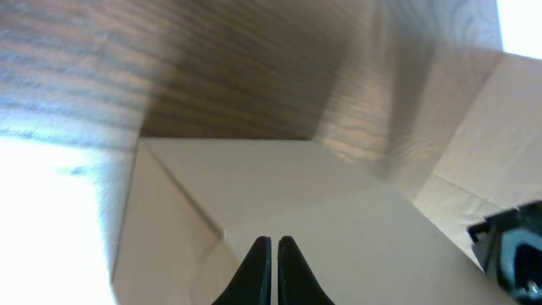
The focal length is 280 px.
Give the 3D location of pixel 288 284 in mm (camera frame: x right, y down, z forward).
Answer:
(4, 30, 62)

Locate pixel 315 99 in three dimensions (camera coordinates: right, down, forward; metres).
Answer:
(0.043, -0.054, 0.278)

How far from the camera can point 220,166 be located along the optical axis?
180mm

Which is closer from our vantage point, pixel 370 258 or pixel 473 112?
pixel 370 258

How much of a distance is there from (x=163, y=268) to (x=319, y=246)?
90 millimetres

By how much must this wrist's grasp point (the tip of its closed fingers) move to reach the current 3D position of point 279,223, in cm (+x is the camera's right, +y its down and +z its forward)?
(0.4, 0.4, 5.3)

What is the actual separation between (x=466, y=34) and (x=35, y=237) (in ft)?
2.092

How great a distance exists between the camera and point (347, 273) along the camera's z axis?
0.447 ft

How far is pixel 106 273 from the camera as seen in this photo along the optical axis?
206 millimetres

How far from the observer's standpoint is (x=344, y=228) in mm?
171

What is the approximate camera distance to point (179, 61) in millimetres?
167

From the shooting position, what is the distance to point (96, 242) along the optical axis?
0.188 metres

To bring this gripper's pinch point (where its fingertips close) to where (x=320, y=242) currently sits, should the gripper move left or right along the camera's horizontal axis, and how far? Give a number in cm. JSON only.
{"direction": "right", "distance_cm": 2.7}

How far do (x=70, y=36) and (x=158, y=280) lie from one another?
5.39 inches

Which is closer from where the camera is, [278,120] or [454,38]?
[278,120]

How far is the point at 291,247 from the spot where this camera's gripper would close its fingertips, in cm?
1.5

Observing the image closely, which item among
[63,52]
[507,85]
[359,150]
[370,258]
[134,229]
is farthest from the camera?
[507,85]

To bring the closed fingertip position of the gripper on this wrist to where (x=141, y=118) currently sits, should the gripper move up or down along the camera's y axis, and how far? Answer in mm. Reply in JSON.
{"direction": "up", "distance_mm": 55}

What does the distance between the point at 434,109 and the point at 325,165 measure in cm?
44.7

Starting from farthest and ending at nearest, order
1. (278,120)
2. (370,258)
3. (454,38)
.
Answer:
1. (454,38)
2. (278,120)
3. (370,258)

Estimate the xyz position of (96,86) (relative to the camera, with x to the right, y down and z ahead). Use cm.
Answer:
(-9.3, -3.5, 14.3)

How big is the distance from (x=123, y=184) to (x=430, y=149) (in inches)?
29.49

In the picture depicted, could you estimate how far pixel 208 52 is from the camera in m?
0.176

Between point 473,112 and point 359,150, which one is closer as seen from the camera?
point 359,150

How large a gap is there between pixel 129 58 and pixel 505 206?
97.7cm

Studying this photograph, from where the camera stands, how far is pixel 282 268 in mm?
70

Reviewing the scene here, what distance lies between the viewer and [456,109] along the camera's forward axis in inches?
27.97
